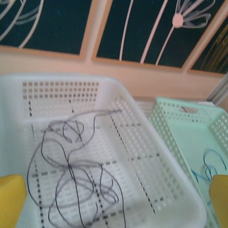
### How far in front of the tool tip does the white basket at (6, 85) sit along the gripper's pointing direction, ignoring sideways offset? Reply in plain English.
The approach depth from the fingertips to the white basket at (6, 85) is about 25 centimeters.

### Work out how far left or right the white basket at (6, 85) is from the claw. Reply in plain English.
The side offset from the fingertips to the white basket at (6, 85) works out to 20 centimeters to the left.

